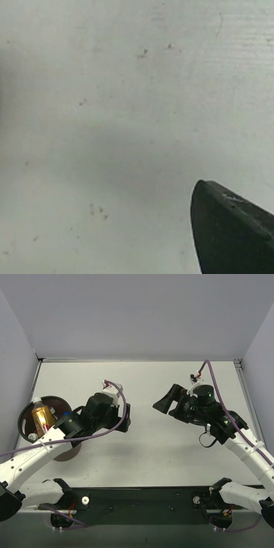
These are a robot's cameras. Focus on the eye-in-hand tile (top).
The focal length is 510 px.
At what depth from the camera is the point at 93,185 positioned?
18.77 inches

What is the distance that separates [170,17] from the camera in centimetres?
42.3

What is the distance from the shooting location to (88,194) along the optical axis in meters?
0.482

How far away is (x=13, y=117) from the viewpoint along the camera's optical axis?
0.538 meters

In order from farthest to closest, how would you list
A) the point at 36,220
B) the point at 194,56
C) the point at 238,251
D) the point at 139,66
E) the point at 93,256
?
the point at 36,220, the point at 93,256, the point at 139,66, the point at 194,56, the point at 238,251

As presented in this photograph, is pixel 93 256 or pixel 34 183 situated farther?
pixel 34 183

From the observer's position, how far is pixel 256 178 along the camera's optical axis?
38.7cm

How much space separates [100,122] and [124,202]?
7.6 centimetres

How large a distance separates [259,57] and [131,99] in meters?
0.117

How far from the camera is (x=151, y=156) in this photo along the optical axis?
0.439m

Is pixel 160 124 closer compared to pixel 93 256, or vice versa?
pixel 160 124

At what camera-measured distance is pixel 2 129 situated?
0.550 meters

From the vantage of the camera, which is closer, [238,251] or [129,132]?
[238,251]

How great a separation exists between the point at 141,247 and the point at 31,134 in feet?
0.550

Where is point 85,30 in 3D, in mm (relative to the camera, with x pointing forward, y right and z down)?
(475, -49, -101)

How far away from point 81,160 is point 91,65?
91 mm

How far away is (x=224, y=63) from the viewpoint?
1.304 ft

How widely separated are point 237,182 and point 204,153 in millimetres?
34

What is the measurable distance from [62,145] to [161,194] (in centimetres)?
12.0

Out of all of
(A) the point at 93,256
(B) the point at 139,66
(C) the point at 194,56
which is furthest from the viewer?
(A) the point at 93,256

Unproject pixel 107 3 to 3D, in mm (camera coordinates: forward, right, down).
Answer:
(460, -27, -122)

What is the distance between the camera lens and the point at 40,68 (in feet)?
1.679

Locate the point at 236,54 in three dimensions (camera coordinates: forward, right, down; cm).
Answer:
(39.3, 7.3, -6.2)
